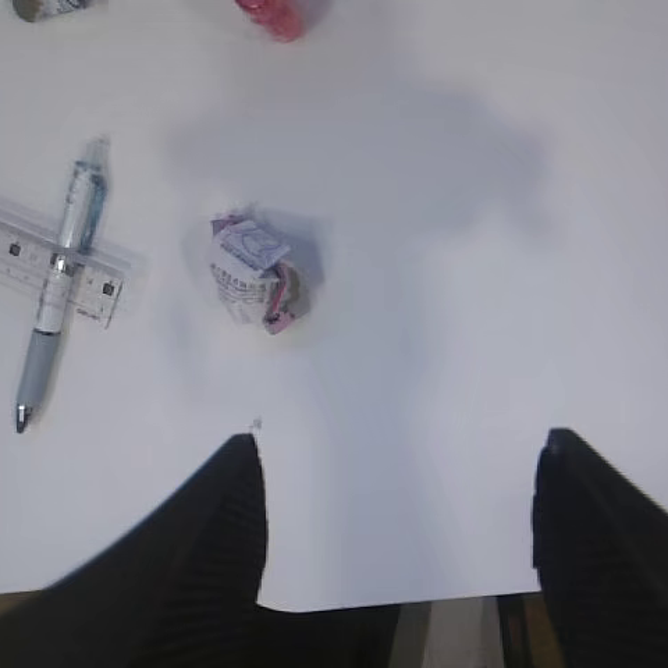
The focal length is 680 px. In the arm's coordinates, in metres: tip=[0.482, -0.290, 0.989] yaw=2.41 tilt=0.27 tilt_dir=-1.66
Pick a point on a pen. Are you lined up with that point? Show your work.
Pen: at (86, 194)
Spot straight below the gripper: (456, 275)
Offset right in the picture ≈ -0.174 m
Offset up in the picture ≈ 0.034 m
Picture right, in the arm's axes = (cos(yaw), sin(yaw)) = (cos(2.41), sin(2.41)) = (-0.744, 0.668)
Picture up, in the arm's axes = (-sin(yaw), cos(yaw)) = (-0.668, -0.744)
Move = offset right × picture right + offset up × picture up = -0.174 × (-0.744, 0.668) + 0.034 × (-0.668, -0.744) = (0.107, -0.142) m
Goal = tip + move = (0.482, -0.290) + (0.107, -0.142) = (0.589, -0.432) m
Length of the move = √(0.107² + (-0.142)²) = 0.178 m
Lined up (within 0.02 m)? 0.178 ≥ 0.02, so no
